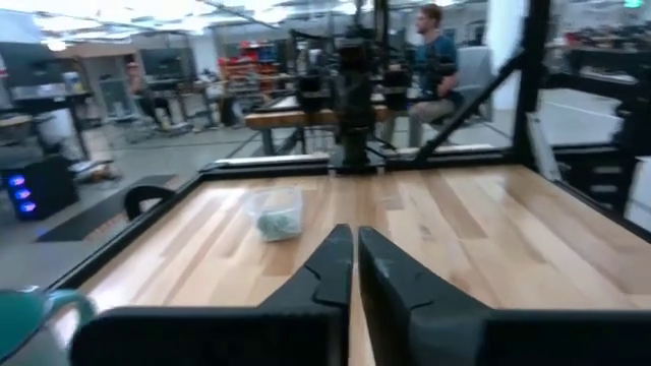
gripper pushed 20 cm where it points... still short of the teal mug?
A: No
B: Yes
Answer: A
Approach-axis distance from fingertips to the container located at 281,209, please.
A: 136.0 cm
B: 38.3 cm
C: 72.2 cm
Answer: B
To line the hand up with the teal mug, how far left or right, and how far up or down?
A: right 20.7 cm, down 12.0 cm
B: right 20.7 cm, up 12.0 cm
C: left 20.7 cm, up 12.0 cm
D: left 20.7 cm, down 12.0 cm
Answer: D
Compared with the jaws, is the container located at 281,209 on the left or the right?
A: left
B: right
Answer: A
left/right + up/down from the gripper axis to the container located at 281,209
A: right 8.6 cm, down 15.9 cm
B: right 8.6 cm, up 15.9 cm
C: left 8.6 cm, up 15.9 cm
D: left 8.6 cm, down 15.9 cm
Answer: D
